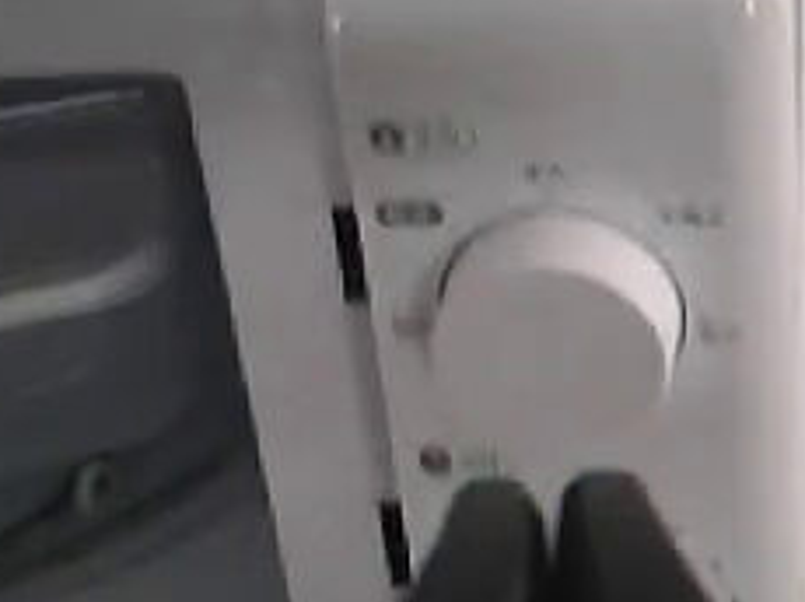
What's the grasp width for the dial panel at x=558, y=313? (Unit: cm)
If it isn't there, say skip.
About 4.6 centimeters
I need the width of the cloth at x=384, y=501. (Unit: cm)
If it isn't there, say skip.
skip
